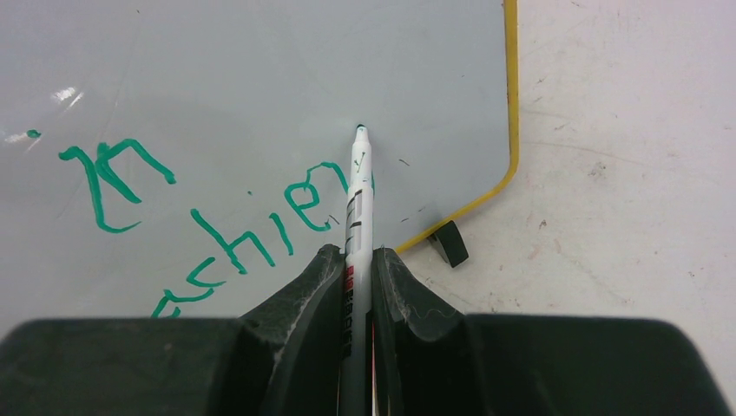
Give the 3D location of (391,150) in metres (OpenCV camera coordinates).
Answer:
(0.011, -0.024, 0.157)

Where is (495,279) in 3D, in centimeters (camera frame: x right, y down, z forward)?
(8.4, 4.6, 24.1)

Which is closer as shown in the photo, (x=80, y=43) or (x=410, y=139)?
(x=80, y=43)

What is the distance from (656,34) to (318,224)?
0.972 feet

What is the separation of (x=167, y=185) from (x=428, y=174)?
109 millimetres

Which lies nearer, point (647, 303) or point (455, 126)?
point (455, 126)

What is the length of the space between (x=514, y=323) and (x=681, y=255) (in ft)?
0.92

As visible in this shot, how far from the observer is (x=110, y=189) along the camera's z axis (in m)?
0.13

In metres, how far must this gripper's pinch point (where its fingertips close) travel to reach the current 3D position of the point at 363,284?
0.03

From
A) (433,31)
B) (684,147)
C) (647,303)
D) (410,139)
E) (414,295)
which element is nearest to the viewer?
(414,295)

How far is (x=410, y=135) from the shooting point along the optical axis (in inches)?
6.03

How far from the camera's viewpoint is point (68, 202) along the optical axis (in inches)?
5.14

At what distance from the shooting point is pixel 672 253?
238mm

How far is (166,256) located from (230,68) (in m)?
0.09

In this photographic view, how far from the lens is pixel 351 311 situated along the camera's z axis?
0.365 ft

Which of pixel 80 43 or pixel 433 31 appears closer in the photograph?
pixel 80 43

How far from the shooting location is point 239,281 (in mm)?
187

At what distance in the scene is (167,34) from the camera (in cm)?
10.4

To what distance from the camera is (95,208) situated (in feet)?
0.44

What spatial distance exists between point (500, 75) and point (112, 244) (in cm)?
16.5

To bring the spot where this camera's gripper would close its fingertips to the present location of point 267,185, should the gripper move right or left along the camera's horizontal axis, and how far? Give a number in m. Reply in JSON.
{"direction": "left", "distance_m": 0.037}

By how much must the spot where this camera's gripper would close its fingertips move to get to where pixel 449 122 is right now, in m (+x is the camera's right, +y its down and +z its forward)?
(0.037, -0.053, 0.004)

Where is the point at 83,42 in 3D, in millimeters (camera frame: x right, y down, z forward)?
(-76, -45, 101)

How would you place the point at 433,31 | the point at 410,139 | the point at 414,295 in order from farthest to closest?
the point at 410,139
the point at 433,31
the point at 414,295

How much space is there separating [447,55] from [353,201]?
0.200 feet

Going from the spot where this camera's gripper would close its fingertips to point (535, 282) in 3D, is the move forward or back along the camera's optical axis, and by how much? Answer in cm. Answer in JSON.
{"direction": "forward", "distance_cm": 9.0}

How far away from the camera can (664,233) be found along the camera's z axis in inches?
9.52
